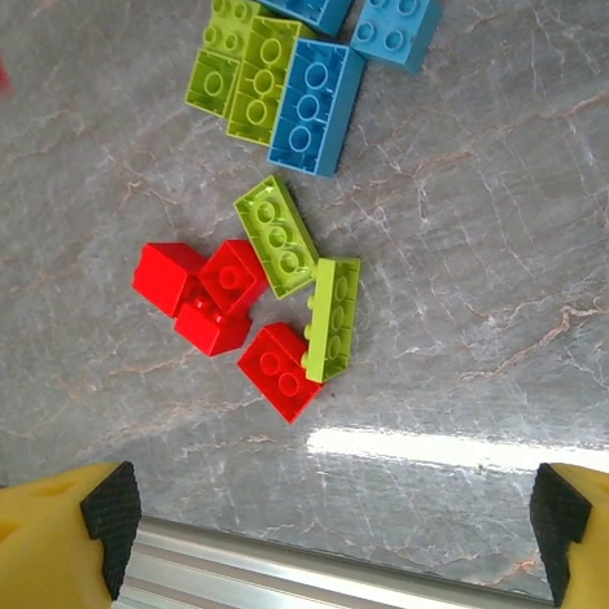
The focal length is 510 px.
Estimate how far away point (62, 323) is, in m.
0.40
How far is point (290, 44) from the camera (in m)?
0.27
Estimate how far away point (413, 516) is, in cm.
27.6
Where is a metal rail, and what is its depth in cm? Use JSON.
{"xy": [301, 578], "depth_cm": 31.5}
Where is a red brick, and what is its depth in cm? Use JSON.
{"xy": [281, 368], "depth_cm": 28.1}
